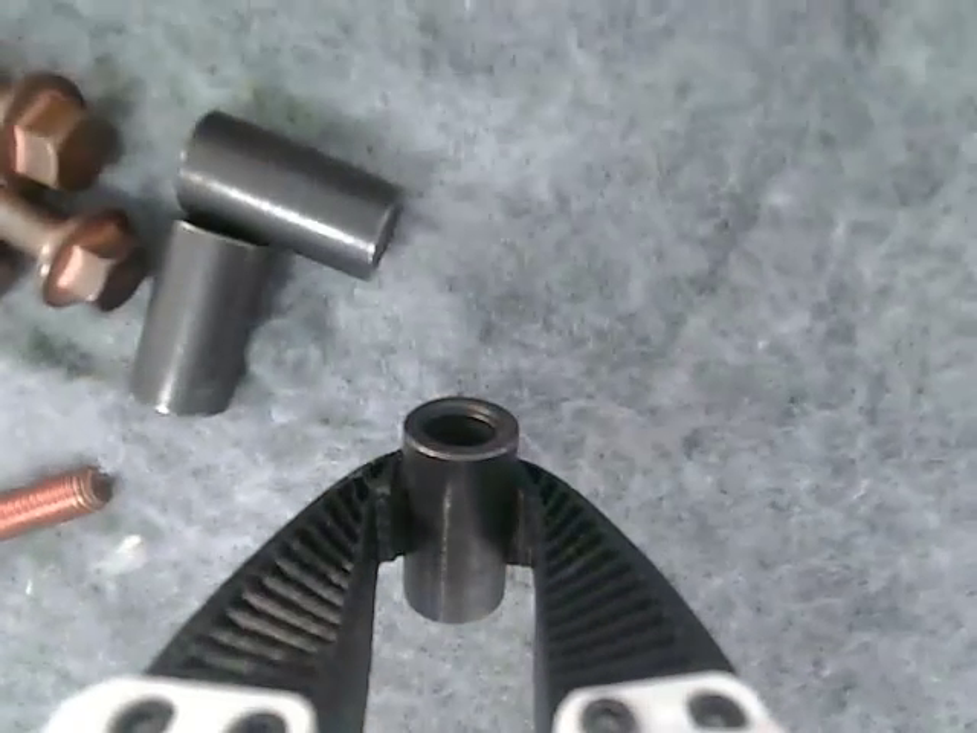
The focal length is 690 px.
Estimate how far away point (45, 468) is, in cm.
14.9
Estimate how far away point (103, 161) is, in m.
0.127
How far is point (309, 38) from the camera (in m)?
0.122
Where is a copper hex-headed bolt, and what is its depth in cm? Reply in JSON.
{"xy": [55, 144], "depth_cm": 11.7}
